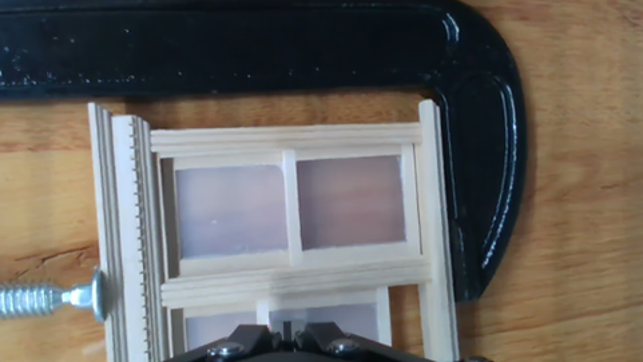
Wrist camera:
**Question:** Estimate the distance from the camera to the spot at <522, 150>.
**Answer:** Estimated at 27.9 cm.

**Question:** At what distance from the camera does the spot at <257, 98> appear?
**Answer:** Around 27.1 cm.

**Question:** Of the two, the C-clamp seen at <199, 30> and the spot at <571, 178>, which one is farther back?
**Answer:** I think the spot at <571, 178>.

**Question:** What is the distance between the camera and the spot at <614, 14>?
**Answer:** 30.5 cm.

